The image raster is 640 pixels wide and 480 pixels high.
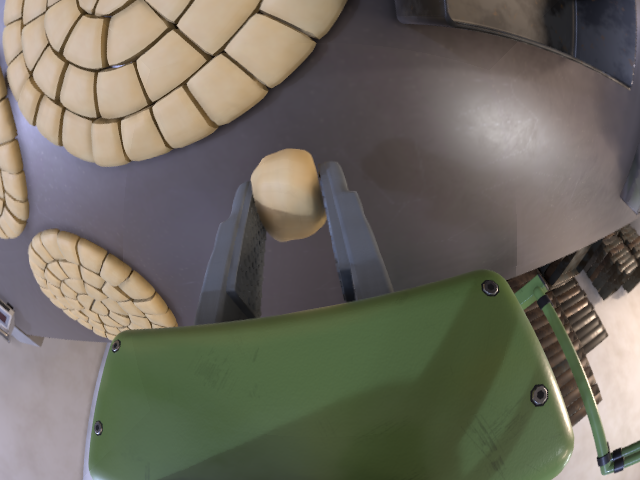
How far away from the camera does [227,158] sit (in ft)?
0.642

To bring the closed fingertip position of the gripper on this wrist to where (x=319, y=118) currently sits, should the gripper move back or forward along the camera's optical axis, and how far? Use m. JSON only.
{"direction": "forward", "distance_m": 0.040}

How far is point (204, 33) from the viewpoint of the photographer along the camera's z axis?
111mm

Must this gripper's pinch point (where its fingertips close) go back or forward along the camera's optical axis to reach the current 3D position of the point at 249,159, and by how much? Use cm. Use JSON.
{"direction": "forward", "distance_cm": 5.8}

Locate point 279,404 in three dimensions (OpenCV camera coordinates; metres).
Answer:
(-0.007, 0.028, 0.036)

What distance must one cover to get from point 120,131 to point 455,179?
1.033 feet

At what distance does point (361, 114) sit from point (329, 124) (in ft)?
0.089

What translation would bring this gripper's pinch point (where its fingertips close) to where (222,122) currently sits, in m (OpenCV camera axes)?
(-0.056, -0.051, 0.021)

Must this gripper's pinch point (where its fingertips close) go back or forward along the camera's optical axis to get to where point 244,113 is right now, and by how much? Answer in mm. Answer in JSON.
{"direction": "forward", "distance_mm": 31}

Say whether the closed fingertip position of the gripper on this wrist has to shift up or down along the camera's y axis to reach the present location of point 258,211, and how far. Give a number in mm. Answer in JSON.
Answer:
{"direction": "down", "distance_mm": 23}

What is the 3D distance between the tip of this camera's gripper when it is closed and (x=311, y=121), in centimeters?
7.1

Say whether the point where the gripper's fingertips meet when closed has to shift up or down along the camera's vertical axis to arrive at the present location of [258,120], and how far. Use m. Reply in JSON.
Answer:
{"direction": "up", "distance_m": 0.057}

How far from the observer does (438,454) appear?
0.025m

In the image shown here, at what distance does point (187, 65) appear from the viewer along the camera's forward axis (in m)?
0.125

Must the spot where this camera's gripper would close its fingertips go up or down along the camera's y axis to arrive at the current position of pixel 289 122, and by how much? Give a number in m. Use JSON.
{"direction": "up", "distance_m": 0.056}

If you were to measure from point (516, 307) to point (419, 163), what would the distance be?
0.202 metres

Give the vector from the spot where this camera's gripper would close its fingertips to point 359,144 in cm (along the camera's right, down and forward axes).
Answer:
(4.9, -4.4, 5.8)

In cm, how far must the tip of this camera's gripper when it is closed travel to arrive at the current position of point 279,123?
7.0

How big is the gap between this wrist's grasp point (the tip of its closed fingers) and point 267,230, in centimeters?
3.7

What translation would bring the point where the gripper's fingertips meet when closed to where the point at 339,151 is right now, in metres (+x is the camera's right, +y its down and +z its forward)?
(0.033, -0.038, 0.061)
